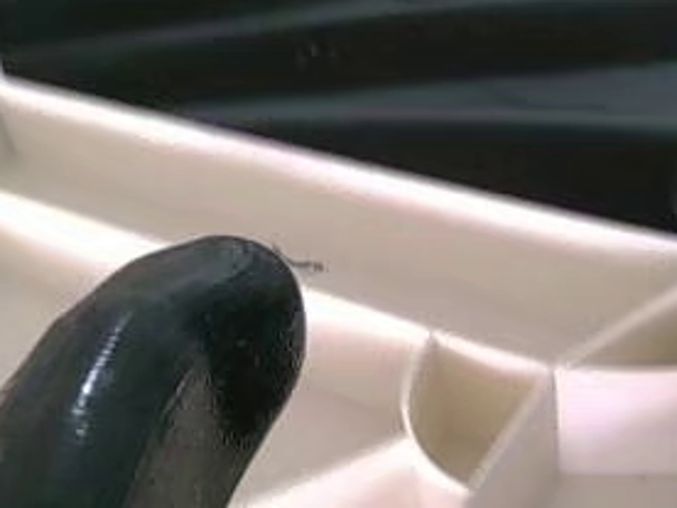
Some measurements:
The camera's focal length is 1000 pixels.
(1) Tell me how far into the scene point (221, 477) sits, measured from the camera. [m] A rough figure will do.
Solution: roughly 0.09 meters
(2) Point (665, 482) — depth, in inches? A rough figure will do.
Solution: roughly 9 inches
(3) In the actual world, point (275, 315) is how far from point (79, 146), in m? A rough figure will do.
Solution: roughly 0.28 meters
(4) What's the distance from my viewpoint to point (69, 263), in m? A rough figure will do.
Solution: roughly 0.32 meters
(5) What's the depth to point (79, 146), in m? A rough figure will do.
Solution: roughly 0.36 meters
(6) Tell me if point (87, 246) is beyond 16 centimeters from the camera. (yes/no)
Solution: yes
